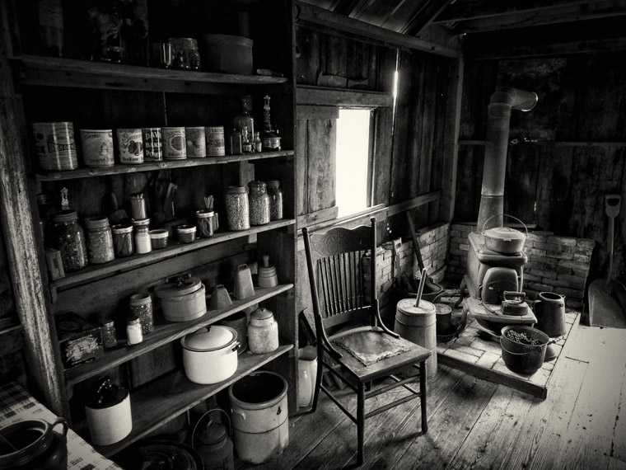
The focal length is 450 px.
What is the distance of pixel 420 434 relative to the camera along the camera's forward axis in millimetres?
2738

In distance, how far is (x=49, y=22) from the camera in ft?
4.98

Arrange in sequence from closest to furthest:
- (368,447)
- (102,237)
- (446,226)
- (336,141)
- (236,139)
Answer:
(102,237) < (236,139) < (368,447) < (336,141) < (446,226)

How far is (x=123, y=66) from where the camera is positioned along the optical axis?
64.7 inches

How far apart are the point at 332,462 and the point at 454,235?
3265mm

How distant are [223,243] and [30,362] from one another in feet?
3.63

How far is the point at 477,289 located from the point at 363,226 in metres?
1.73

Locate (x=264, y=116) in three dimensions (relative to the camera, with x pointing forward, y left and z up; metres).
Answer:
(2.43, 0.26, 0.64)

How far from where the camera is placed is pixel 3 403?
1.66 meters

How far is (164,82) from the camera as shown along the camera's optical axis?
2068 mm

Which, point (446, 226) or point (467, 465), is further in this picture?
point (446, 226)

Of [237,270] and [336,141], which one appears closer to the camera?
[237,270]

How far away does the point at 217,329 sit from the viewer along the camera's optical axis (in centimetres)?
240

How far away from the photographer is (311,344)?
3.12m

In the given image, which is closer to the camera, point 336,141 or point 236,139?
point 236,139

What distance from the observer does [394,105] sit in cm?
388

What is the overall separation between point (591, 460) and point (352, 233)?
184 cm

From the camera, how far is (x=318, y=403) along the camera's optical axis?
3059 millimetres

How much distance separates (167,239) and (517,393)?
2.60 metres

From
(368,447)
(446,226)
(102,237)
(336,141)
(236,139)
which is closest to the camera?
(102,237)

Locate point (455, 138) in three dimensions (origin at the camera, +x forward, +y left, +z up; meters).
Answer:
(4.87, -1.54, 1.05)

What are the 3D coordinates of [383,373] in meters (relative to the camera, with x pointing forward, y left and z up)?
(2.48, -0.39, -0.76)

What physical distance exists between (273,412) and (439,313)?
1.83 meters
